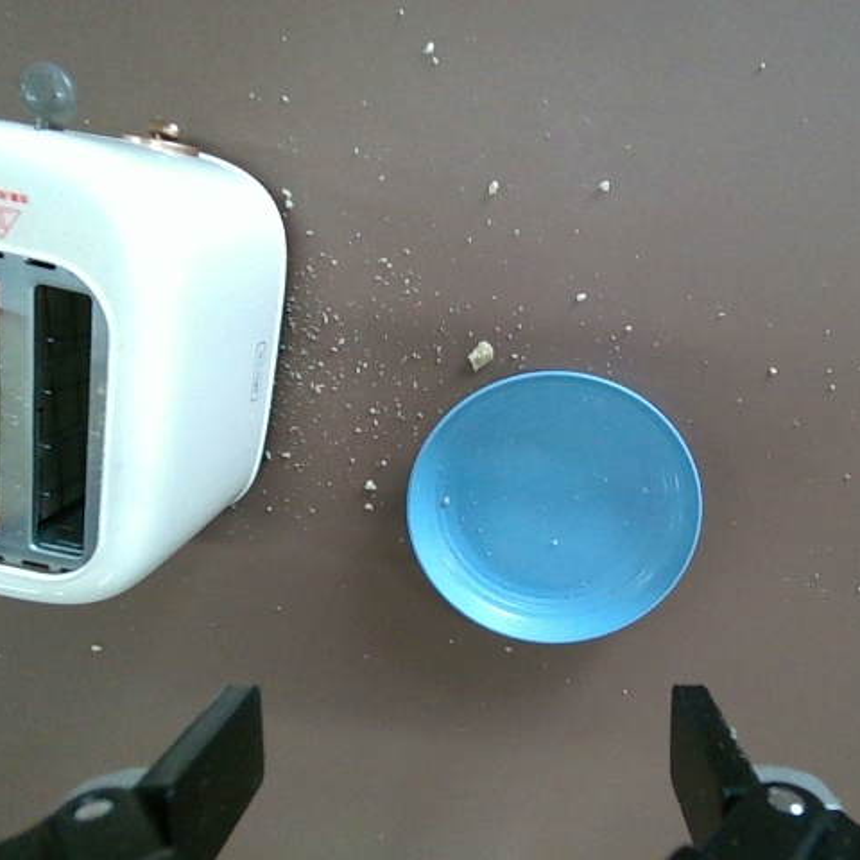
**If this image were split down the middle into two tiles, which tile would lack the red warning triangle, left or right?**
right

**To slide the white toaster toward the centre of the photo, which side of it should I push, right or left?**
left

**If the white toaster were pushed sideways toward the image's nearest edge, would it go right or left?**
left

